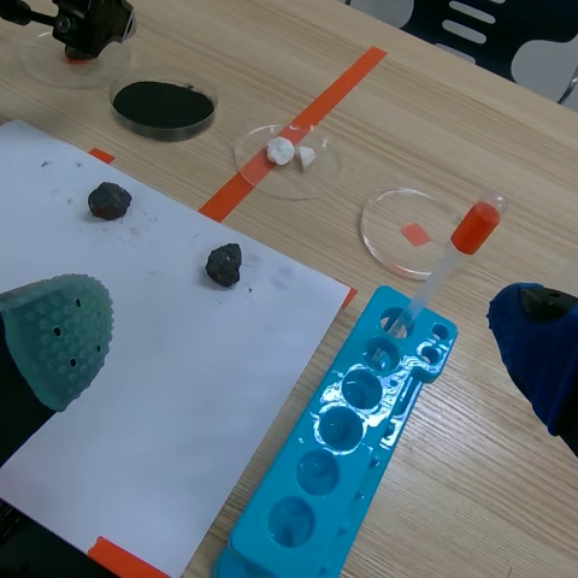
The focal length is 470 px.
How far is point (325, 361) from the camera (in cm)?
30.8
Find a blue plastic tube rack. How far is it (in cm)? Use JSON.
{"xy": [377, 422], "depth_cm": 21.8}
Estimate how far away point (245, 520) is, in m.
0.187
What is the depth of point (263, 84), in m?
0.455
